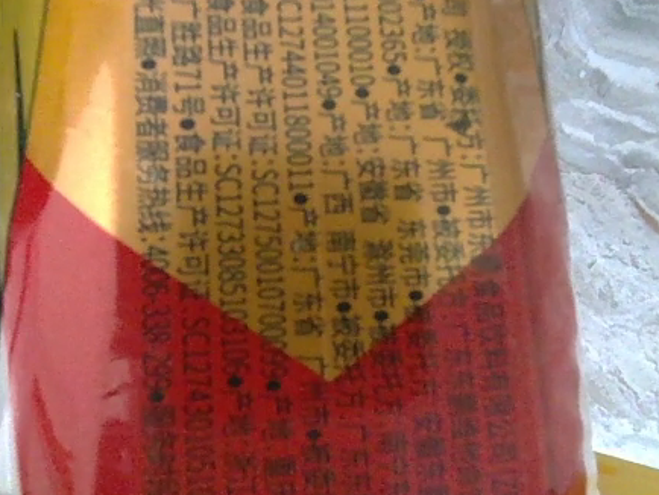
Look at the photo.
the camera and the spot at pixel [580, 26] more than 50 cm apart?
no
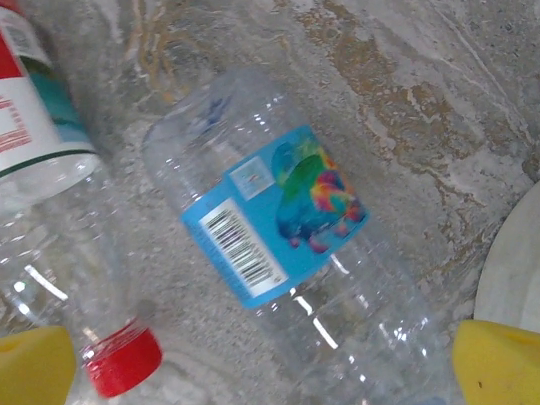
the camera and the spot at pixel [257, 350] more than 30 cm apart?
no
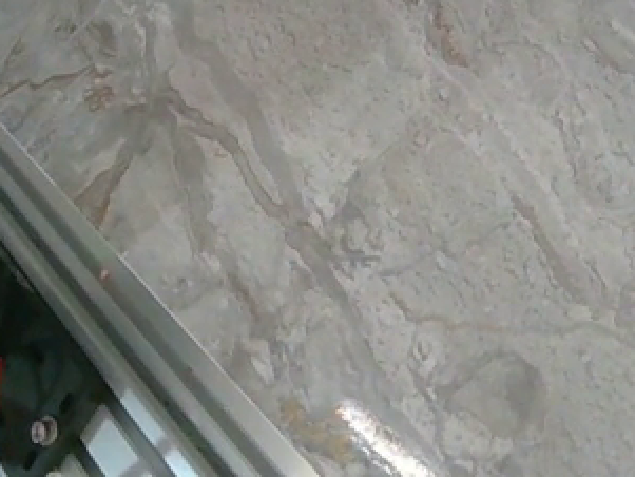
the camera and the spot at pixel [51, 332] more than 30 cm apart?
yes
